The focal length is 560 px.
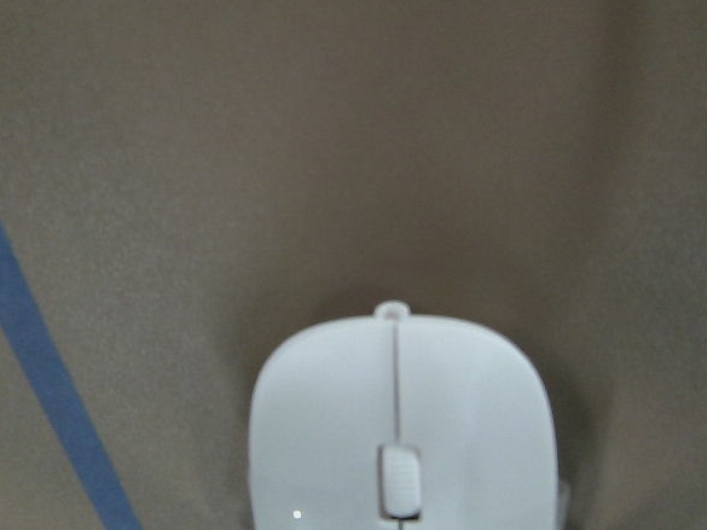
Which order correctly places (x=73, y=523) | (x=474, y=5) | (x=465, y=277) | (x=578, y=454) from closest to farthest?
(x=474, y=5)
(x=465, y=277)
(x=578, y=454)
(x=73, y=523)

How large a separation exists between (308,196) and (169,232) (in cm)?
2.9

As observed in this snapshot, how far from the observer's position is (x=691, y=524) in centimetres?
13.9

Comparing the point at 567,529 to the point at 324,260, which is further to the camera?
the point at 567,529

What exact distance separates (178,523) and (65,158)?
103mm

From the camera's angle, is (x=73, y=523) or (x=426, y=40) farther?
(x=73, y=523)

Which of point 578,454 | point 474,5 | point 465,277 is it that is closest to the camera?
point 474,5

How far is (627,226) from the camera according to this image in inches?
4.03

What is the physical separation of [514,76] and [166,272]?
0.247 feet

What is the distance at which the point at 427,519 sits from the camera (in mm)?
111

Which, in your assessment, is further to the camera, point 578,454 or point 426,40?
point 578,454

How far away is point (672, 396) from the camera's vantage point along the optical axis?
0.120 meters

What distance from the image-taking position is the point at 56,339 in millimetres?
124

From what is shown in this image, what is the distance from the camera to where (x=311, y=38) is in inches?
3.56

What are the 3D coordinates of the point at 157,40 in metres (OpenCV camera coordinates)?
(-0.032, -0.037, 0.092)

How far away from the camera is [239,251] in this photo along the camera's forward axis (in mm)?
111

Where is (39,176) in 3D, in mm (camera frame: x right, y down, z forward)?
(-58, -16, 106)

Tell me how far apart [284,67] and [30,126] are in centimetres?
4.7

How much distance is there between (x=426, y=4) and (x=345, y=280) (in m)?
0.052

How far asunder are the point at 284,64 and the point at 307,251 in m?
0.035

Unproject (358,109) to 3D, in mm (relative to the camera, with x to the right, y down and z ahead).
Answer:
(1, -26, 95)

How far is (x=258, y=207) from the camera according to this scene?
0.106 meters

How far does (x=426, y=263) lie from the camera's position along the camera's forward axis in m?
0.109
